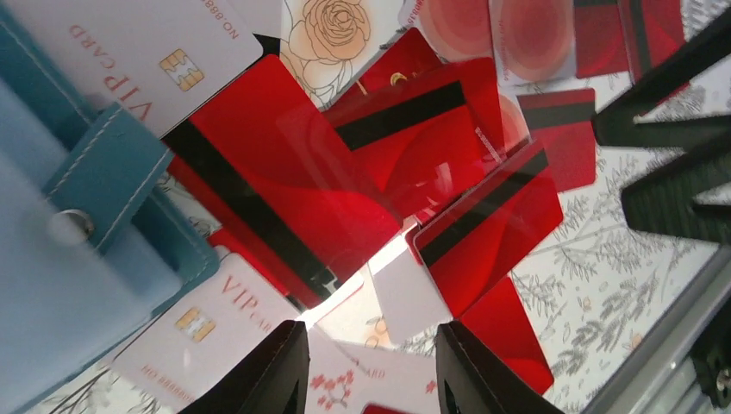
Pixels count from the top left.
With only leftward moves allowed in the camera's view, which of the pale VIP card located at (189, 348) or the red credit card located at (600, 43) should be moved to close the gap between them? Answer: the red credit card
If the red credit card located at (600, 43) and the pale VIP card located at (189, 348) were swept leftward together in the camera's view, which of the pale VIP card located at (189, 348) or the red credit card located at (600, 43) would be at the back, liable to be bumped from behind? Answer: the red credit card
